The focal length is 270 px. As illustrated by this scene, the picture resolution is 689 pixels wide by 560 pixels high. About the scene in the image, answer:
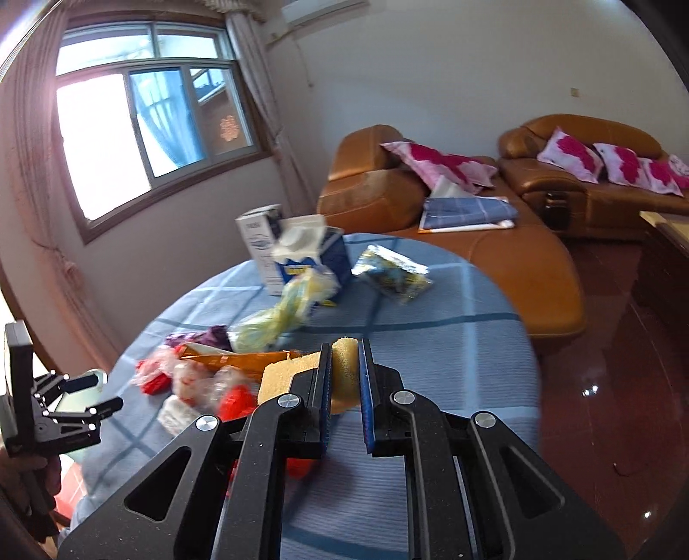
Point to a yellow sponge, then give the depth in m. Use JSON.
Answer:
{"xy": [344, 370], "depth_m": 0.107}

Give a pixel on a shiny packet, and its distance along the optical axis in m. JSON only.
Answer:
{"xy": [392, 269], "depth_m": 0.337}

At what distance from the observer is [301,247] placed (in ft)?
1.037

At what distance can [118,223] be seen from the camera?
3.419 feet

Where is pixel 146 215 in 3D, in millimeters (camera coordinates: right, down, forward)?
(-1137, -395, 1216)

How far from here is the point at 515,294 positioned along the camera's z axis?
0.565m

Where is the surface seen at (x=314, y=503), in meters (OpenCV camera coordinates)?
(-0.018, 0.147, 0.132)

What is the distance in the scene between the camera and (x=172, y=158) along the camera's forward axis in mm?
1417

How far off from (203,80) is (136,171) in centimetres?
110.8

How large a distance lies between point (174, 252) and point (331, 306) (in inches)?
58.82

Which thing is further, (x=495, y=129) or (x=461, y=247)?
(x=495, y=129)

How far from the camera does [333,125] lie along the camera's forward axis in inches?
89.07

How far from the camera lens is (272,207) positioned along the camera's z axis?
342 millimetres

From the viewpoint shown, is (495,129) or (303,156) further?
(303,156)

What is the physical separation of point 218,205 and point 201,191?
18.1cm

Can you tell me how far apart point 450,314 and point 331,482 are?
0.628 ft

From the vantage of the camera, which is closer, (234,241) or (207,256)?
(207,256)

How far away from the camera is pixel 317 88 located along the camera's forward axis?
2.092 metres

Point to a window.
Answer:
(142, 129)

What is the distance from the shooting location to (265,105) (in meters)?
1.992
